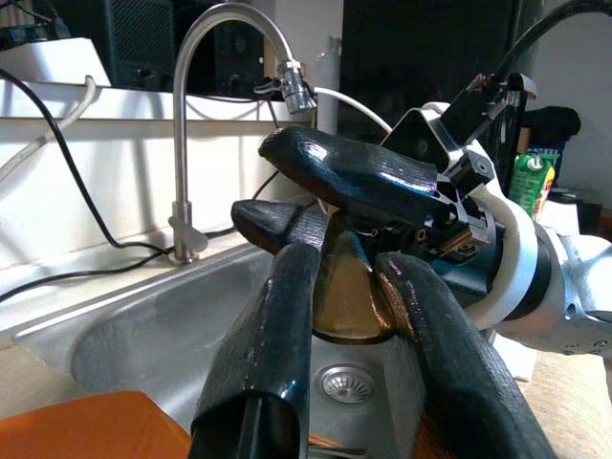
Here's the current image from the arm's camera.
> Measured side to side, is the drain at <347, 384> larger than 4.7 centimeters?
yes
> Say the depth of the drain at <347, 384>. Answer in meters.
Depth: 0.610 meters.
